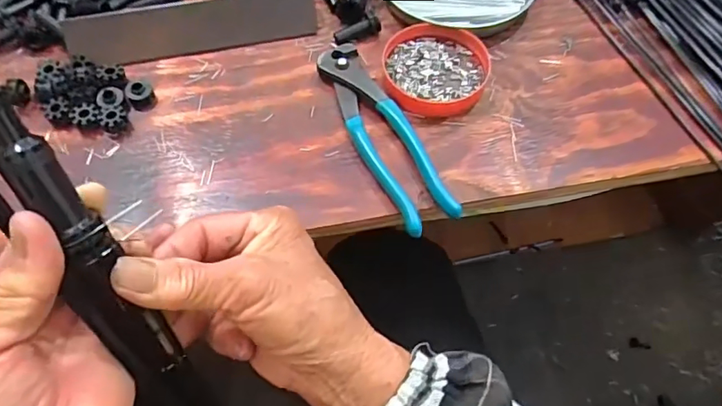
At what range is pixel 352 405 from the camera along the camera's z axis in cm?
25.0

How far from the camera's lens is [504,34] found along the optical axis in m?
0.43

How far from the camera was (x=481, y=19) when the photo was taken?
1.423 feet

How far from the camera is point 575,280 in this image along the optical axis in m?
1.14

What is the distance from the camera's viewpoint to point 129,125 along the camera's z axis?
384mm

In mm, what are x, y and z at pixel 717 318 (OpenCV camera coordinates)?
(775, 251, 1130)

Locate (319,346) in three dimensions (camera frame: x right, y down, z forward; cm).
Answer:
(-1.9, 6.7, 24.4)

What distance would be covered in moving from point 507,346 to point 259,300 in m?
0.94

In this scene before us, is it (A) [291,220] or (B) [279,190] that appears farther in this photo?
(B) [279,190]

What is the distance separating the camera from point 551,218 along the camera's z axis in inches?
47.04

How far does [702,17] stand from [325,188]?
1.105ft

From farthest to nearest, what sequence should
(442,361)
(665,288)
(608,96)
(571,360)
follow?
(665,288) → (571,360) → (608,96) → (442,361)

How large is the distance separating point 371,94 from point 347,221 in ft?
0.32

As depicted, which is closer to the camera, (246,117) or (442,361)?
(442,361)

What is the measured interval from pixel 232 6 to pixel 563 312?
93.4cm

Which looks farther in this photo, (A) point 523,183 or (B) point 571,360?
(B) point 571,360

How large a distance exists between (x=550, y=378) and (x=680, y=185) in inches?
20.19

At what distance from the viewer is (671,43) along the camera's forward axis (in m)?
0.42

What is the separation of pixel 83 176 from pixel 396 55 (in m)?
0.24

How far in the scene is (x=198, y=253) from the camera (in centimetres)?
26.4

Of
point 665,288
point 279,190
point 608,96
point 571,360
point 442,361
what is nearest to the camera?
point 442,361

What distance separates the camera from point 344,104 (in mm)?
389

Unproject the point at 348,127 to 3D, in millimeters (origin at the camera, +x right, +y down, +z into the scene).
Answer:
(-9, -54, 379)
